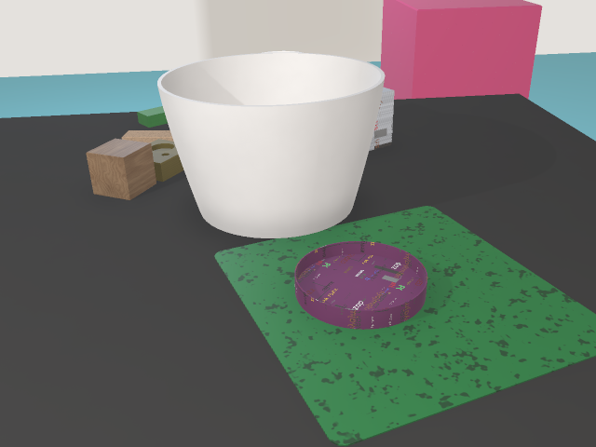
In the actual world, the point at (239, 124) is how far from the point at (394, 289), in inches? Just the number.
8.5
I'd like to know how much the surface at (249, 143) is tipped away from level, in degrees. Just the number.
80
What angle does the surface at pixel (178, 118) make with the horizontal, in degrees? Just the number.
81
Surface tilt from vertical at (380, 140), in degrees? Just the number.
0
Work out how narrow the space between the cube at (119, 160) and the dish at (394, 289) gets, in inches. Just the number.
11.3
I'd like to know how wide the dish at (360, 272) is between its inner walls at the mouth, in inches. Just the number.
4.8
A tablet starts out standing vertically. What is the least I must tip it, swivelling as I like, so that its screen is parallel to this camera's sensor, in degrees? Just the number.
27
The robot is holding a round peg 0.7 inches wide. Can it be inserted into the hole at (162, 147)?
yep
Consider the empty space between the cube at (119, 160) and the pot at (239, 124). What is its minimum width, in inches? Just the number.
2.7
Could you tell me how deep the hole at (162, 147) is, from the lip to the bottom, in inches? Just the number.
0.3
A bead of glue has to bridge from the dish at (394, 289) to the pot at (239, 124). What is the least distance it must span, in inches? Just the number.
2.2
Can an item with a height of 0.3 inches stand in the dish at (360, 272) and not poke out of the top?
yep
